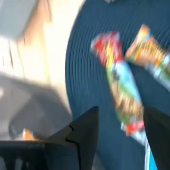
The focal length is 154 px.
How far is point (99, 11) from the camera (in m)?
0.228
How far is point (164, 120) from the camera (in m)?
0.080
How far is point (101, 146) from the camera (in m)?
0.209
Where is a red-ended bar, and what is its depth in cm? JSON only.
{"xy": [119, 89], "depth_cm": 18.1}
